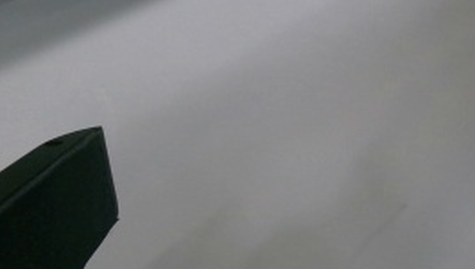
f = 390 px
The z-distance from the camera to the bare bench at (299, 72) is 171 mm.
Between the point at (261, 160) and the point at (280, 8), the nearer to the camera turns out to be the point at (261, 160).
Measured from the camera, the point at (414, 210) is 132 mm away.
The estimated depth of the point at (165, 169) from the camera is 142 mm.
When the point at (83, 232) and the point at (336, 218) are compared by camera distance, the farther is the point at (336, 218).
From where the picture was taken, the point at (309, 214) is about 132 mm away.
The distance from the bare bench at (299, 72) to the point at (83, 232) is 117 mm.
